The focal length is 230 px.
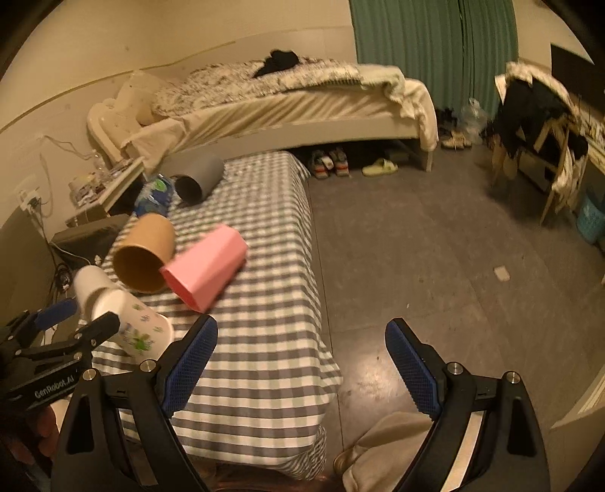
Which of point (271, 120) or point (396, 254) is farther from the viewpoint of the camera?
point (271, 120)

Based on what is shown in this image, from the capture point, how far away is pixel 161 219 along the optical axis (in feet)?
0.970

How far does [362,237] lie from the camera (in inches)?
39.93

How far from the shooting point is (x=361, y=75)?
934mm

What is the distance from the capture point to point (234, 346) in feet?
0.716

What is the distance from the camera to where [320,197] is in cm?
126.1

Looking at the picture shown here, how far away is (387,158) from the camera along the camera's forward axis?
1.445 metres

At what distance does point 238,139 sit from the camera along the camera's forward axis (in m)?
1.162

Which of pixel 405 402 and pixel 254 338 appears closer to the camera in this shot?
pixel 254 338

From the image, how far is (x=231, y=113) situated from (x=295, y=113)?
347 mm

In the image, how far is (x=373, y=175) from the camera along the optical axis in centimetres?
137.2

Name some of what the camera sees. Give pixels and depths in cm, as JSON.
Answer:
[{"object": "bed", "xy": [284, 110], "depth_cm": 108.4}, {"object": "nightstand", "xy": [112, 186], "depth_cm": 83.6}]

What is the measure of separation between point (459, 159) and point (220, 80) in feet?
6.577

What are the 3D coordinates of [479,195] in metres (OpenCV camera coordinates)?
(1.141, -0.382, 1.147)

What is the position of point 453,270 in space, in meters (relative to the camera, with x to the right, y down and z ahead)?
(0.627, 0.066, 0.822)

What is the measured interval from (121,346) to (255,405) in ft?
0.506

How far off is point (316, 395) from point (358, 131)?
1.320 metres

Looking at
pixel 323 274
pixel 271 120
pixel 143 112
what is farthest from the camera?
pixel 143 112
